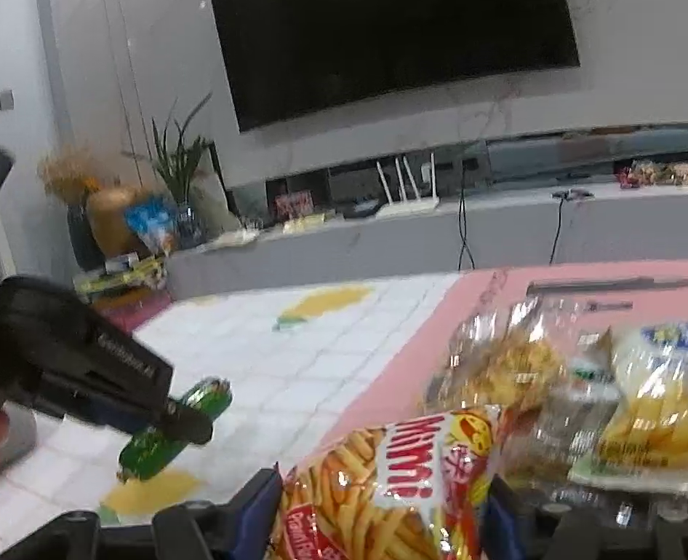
Question: How far away does the grey TV bench located at [513, 231] sit from the point where this was shot, in m?
Answer: ~1.52 m

Question: Which is the more faraway one, point [81, 214] or the sausage located at [154, 445]?
Answer: point [81, 214]

Question: Report the depth value at the wall TV located at [394, 1]. (in m)
Answer: ~1.60 m

Question: In the actual world, the grey TV bench located at [513, 231] is how far from point [393, 68], in m?
Answer: ~0.65 m

Question: If you measured straight from point [438, 378] to point [81, 214] with a ruler, what would you get, in m?
Answer: ~2.41 m

Question: Verify: point [438, 378] has smaller depth from the camera than point [241, 70].
Answer: yep

